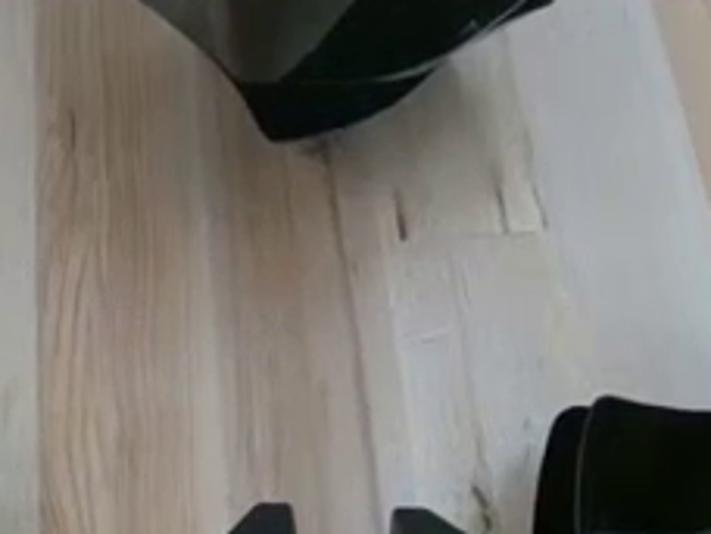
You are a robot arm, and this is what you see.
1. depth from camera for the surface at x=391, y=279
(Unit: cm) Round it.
26 centimeters.
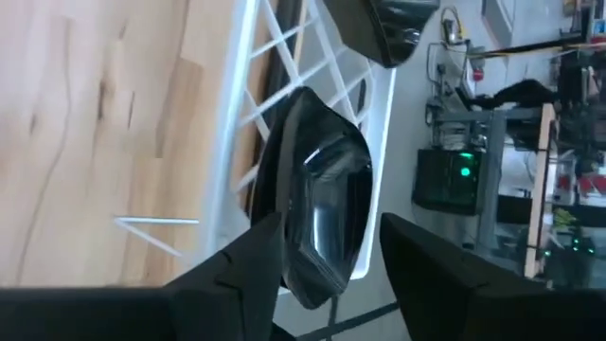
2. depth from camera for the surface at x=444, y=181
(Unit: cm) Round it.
255 centimeters.
